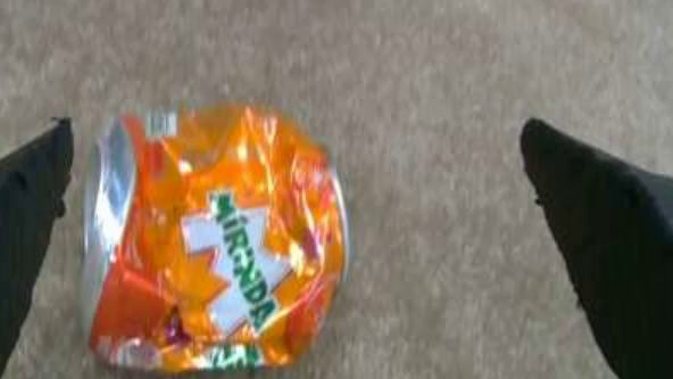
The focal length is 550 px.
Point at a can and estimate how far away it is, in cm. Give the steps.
Position in the image: (218, 228)
Endpoints: (84, 238), (348, 238)
Size in pixels = 348 - 84 = 264 px
True size ≈ 9.9 cm
Depth = focal length × true size / size in pixels = 550 × 9.9 / 264 = 20.6 cm
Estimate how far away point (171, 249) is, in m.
0.212
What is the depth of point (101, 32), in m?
0.321
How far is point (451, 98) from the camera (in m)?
0.372
